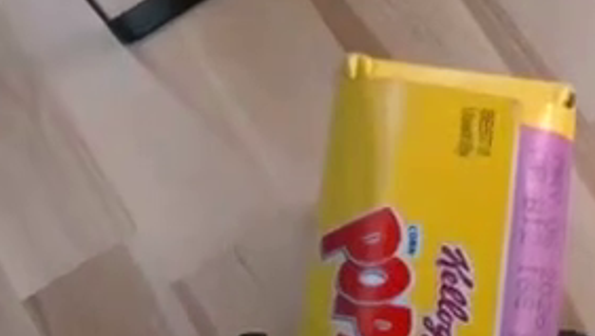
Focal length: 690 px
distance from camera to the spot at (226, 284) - 22.5 cm
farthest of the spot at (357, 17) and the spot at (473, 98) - The spot at (357, 17)
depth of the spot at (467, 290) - 9.5 cm
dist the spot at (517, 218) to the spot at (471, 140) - 1.3 cm
